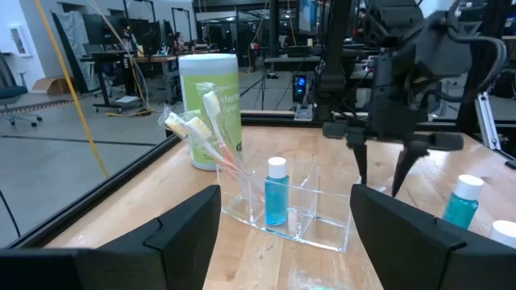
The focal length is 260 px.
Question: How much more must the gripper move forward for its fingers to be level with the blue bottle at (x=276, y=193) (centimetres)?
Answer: approximately 21 cm

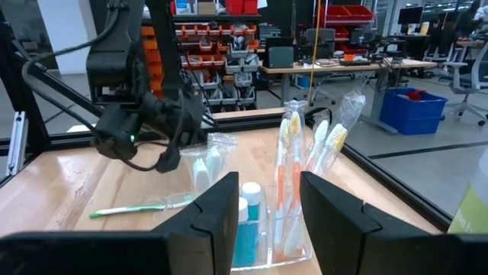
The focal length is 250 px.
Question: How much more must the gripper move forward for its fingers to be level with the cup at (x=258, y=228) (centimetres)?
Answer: approximately 15 cm

